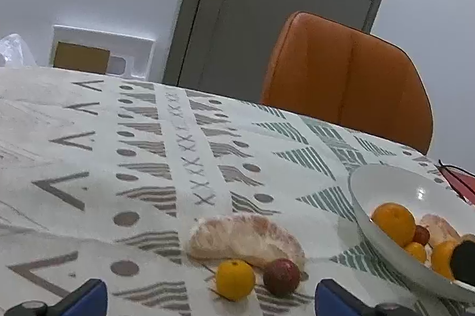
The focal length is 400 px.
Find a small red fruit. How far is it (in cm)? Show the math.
Pixel: (281, 276)
Edge pixels: (268, 290), (295, 263)
Size in the image = √((295 - 268)² + (290 - 263)²) = 38 px
True size ≈ 2.5 cm
Depth = focal length × true size / size in the image = 400 × 2.5 / 38 = 26.3 cm
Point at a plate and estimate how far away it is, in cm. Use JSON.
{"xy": [373, 185], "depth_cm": 38.9}
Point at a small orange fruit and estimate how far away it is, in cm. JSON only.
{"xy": [393, 218], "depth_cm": 31.8}
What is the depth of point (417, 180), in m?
0.42
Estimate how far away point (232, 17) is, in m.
1.61
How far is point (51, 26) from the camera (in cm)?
152.9
